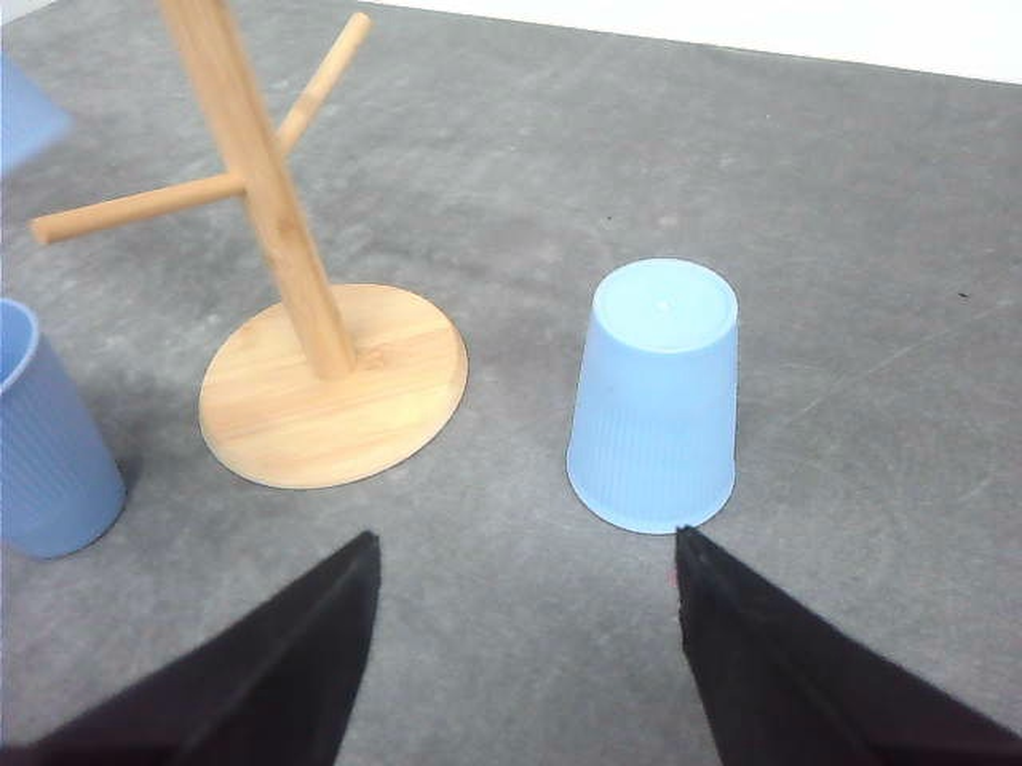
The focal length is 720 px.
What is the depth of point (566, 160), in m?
0.56
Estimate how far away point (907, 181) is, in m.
0.51
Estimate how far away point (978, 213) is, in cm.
48.3
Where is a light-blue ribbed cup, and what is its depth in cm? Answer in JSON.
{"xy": [650, 450], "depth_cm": 30.2}
